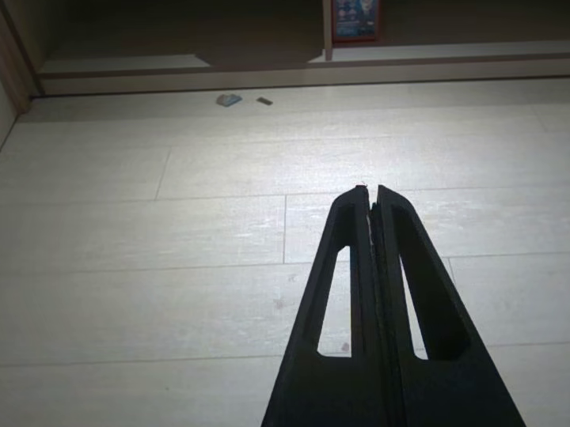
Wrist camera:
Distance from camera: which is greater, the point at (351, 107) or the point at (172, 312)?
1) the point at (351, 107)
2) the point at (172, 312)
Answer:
1
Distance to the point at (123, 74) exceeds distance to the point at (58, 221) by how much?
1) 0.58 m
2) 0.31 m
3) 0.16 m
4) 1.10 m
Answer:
2
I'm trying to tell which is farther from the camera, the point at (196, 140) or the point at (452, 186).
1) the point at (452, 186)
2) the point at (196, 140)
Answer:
2
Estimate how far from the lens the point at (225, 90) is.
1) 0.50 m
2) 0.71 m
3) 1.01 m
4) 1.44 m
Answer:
4
